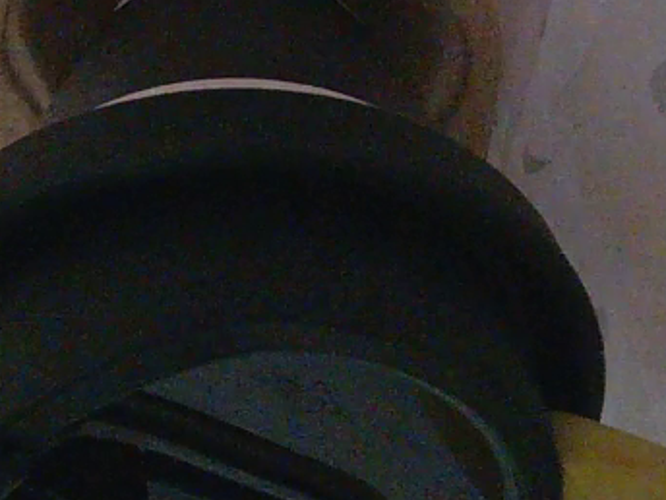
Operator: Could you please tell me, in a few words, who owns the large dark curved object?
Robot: Sorry, the photo can't tell.
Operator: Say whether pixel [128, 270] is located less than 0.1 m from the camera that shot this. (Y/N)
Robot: Y
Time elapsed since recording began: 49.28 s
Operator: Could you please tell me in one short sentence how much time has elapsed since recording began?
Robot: 49.28 s have elapsed since recording began.
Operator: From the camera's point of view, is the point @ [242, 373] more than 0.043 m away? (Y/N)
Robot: Y
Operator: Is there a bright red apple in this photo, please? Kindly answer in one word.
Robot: No
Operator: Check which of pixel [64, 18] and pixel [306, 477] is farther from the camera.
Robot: Seen from the camera, of pixel [64, 18] and pixel [306, 477] the further one is pixel [64, 18].
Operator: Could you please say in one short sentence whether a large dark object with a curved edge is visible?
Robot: Yes, a large dark object with a curved edge is visible.
